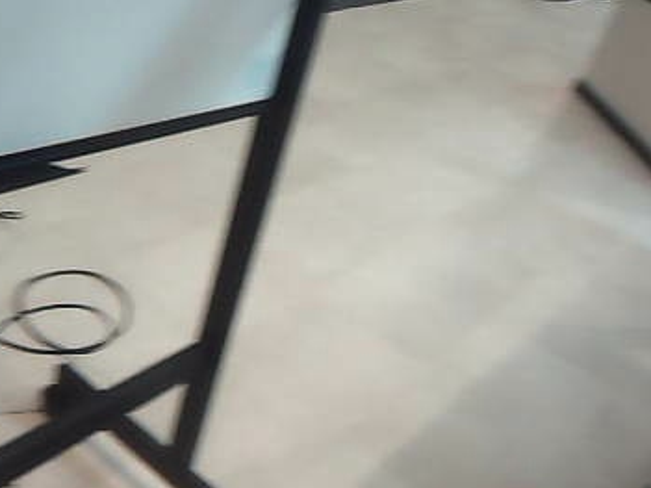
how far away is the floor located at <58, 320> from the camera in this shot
1.53 metres
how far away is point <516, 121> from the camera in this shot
3.11 metres
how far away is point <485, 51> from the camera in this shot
3.76 metres
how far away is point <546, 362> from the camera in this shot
1.83 metres
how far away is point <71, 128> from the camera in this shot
0.67 metres
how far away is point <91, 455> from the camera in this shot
1.28 metres
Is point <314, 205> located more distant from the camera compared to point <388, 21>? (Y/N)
N
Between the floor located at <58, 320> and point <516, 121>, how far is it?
2.06 metres
